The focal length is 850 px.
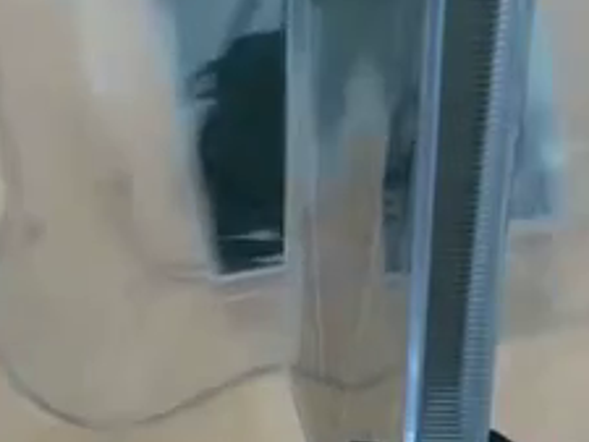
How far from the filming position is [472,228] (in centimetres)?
8.2

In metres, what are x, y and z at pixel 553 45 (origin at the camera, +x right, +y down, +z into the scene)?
(0.088, -0.059, 0.291)

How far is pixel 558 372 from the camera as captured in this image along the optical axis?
30.7 cm

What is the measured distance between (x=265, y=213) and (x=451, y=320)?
0.216m

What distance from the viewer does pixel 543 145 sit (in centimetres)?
29.5

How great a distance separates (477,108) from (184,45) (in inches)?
8.71

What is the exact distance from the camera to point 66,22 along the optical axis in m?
0.291

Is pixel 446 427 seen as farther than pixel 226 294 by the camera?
No

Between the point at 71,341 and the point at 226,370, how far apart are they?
0.182ft

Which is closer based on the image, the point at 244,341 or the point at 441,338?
the point at 441,338

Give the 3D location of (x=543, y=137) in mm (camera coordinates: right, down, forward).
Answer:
(86, -29, 295)

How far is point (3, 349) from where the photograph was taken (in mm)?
307

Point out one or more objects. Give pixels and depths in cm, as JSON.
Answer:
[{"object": "grey jewel case", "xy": [448, 236], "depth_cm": 8.3}]

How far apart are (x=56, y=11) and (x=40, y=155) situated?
47 millimetres

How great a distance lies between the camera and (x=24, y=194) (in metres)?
0.299

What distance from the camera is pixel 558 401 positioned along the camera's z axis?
12.14 inches

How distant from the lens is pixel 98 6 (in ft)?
0.952
